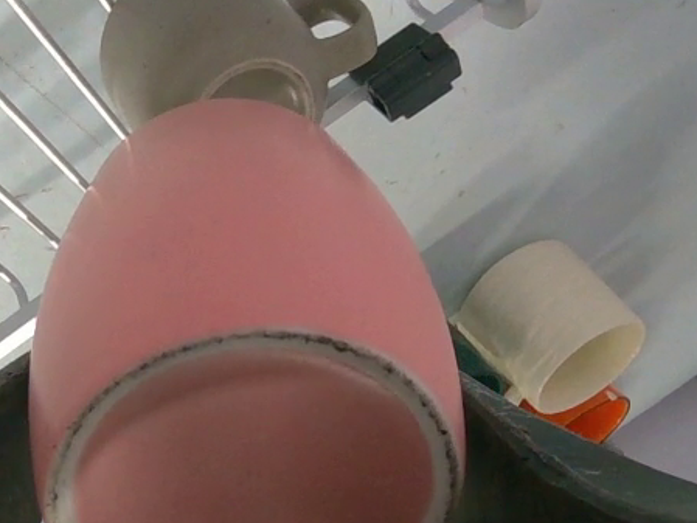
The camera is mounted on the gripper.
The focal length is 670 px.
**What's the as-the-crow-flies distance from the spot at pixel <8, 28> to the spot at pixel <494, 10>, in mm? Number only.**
174

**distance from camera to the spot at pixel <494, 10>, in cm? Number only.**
24.5

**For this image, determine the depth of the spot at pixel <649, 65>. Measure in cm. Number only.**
44.2

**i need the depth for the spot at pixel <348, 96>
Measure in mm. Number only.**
244

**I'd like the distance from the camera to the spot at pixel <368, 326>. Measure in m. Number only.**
0.088

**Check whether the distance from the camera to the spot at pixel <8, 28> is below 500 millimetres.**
Yes.

